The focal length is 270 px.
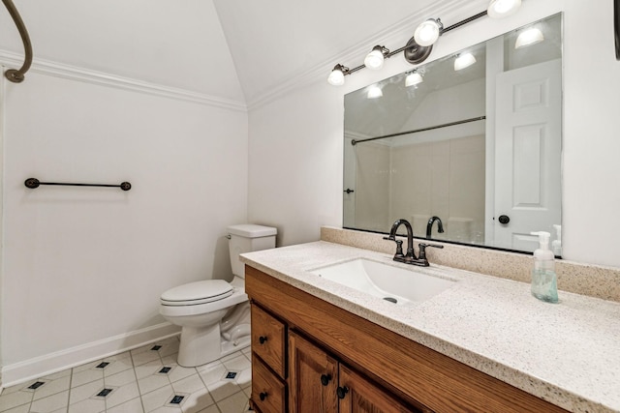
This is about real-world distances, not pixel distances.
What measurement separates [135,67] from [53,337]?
186 centimetres

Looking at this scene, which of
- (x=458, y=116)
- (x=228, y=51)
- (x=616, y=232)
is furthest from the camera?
(x=228, y=51)

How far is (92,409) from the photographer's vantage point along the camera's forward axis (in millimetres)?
1402

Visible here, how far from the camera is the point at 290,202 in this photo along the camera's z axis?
2.05 meters

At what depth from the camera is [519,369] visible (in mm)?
464

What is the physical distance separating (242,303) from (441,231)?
149 centimetres

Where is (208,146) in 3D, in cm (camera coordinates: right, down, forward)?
(-86, -51, 232)

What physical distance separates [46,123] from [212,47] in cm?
120

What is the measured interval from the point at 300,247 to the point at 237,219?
118 cm

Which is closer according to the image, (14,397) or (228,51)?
(14,397)

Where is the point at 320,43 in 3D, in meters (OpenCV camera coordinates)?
(0.06, -0.97, 1.62)

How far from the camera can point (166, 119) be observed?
2107 millimetres

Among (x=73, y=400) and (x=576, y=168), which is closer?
(x=576, y=168)

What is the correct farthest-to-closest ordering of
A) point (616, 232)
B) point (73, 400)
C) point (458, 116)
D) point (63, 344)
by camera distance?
point (63, 344), point (73, 400), point (458, 116), point (616, 232)

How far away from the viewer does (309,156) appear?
188 centimetres

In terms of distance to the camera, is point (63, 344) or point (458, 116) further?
point (63, 344)

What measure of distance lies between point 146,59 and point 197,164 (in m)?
0.80

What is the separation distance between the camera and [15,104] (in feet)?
5.25

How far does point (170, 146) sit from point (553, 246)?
234 centimetres

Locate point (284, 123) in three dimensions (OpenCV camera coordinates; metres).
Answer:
(-0.20, -0.64, 2.10)

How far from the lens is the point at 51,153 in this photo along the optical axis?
1.71 meters

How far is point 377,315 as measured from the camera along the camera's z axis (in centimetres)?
69

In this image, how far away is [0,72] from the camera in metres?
1.55
